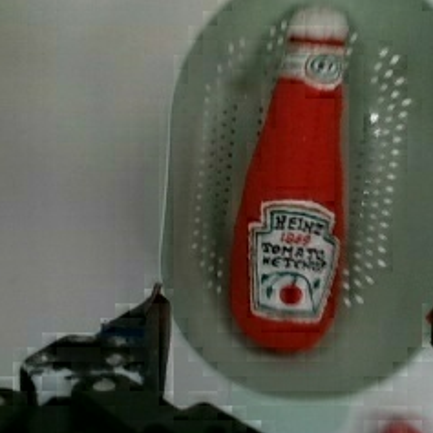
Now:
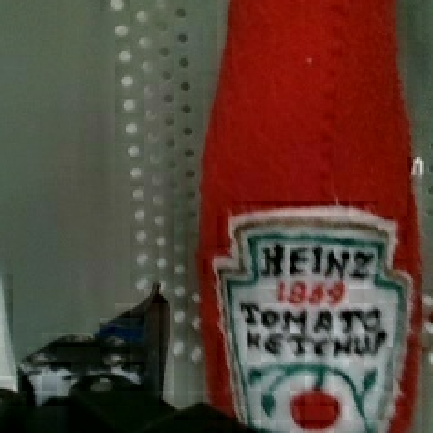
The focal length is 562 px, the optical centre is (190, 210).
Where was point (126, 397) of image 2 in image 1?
on the gripper
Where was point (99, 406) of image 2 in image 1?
on the gripper
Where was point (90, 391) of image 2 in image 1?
on the gripper
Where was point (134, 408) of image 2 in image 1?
on the gripper
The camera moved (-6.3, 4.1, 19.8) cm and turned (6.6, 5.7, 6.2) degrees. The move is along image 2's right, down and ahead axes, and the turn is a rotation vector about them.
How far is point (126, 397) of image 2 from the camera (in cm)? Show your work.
Match in image 1: it moves with the camera, so can't triangulate
Depth by eye: about 9.9 cm
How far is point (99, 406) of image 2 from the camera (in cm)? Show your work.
Match in image 1: it moves with the camera, so can't triangulate
Depth by eye: about 9.6 cm
